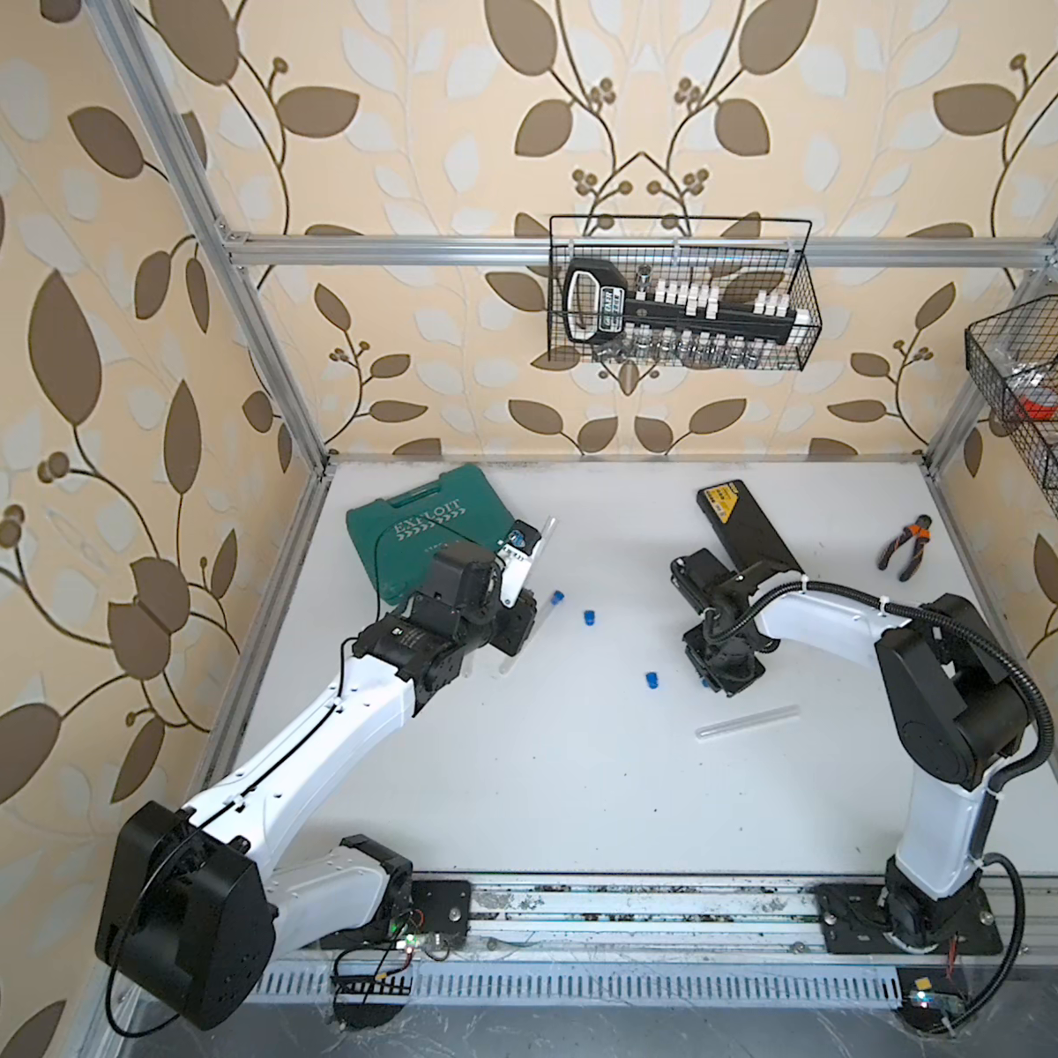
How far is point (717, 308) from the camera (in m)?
0.83
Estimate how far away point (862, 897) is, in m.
0.77
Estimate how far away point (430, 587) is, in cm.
62.2
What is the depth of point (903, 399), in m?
1.16
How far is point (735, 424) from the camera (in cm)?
120.8
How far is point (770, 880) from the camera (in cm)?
78.4
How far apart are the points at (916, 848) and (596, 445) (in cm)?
82.7
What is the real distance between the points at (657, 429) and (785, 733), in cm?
58.0
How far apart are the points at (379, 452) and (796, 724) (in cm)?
88.5
